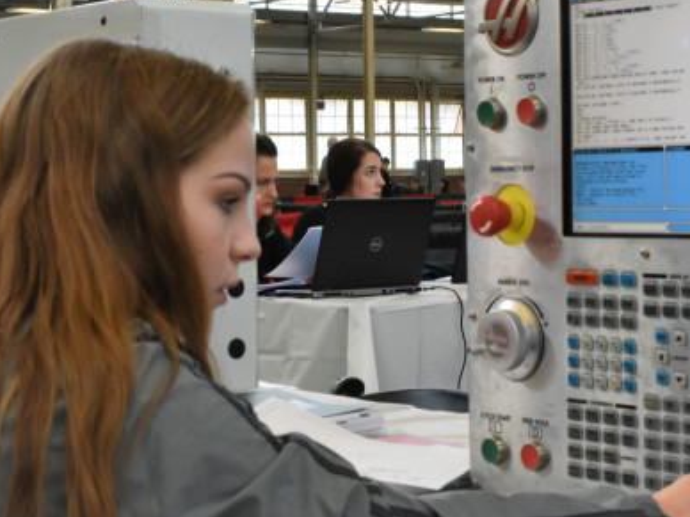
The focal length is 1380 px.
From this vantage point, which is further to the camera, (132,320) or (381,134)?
(381,134)

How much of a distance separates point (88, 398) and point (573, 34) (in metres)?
0.60

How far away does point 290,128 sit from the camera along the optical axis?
19.0 m

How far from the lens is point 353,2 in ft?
60.6

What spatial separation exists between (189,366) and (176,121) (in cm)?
17

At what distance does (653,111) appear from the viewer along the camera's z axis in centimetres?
119

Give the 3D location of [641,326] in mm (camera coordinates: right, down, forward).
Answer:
(254, 58, 1185)

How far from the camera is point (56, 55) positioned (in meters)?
1.00

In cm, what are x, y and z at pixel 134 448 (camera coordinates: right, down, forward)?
(-13, 12, 87)

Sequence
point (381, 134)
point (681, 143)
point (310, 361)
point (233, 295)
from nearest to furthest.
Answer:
point (681, 143) < point (233, 295) < point (310, 361) < point (381, 134)

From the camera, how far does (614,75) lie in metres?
1.21

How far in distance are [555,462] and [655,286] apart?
200mm

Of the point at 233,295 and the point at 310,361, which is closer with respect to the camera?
the point at 233,295

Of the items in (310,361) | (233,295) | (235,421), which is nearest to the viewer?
(235,421)

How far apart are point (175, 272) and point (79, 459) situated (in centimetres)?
18

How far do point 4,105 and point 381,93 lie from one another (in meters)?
18.6

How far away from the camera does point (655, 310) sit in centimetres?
117

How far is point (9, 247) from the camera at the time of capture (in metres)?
0.94

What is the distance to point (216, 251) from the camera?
3.32 ft

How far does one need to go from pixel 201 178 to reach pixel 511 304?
1.33ft

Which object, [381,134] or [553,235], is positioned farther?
[381,134]

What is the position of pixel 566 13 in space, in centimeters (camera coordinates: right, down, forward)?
(20, -22, 124)

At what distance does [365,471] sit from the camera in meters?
1.42
